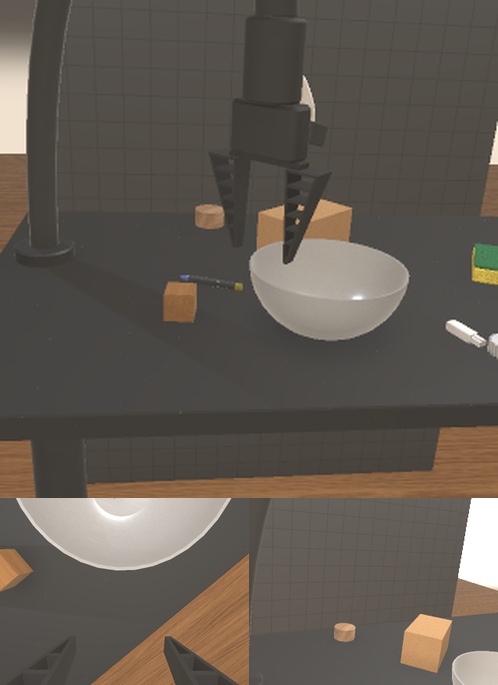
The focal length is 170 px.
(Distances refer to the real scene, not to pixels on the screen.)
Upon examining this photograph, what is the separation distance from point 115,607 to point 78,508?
140 millimetres

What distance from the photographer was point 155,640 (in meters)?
1.274

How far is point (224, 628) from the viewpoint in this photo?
1264 mm

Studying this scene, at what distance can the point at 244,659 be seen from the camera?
1.332 m

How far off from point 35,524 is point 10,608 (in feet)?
0.534

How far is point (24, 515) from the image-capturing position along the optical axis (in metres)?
0.222

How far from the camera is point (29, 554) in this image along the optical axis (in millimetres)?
234

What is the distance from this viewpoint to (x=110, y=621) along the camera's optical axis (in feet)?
0.860

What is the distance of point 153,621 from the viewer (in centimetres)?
26.4

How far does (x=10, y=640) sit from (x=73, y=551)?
20.2 centimetres

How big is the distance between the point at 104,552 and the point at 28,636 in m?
0.186

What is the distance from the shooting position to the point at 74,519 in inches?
7.97

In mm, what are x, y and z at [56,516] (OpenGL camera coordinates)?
(-74, 82, -186)

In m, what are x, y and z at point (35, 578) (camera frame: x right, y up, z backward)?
(-0.127, 0.018, -0.243)

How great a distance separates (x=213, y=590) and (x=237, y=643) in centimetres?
45.6

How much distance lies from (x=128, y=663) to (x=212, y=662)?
0.634 m

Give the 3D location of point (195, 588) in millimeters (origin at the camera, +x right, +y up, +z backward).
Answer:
(102, 4, -253)

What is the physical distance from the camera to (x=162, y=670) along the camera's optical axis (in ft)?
4.395
